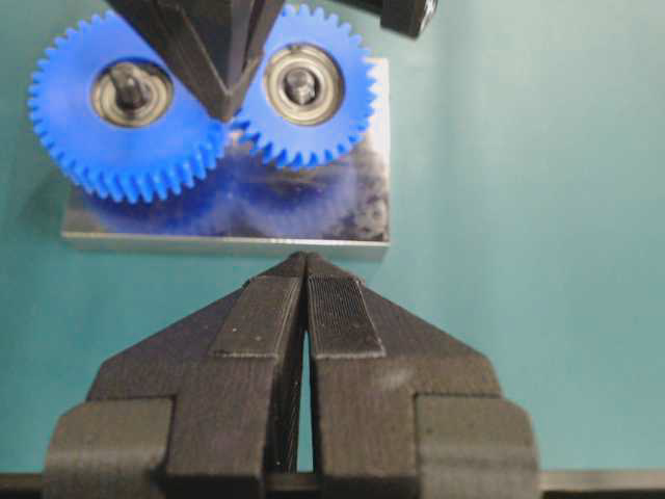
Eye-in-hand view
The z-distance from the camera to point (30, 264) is 282 mm.
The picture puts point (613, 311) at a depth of 284 mm.
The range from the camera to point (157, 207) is 277 mm.
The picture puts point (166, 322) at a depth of 275 mm.
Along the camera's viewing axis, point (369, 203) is 282 mm out.
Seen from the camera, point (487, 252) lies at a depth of 292 mm.
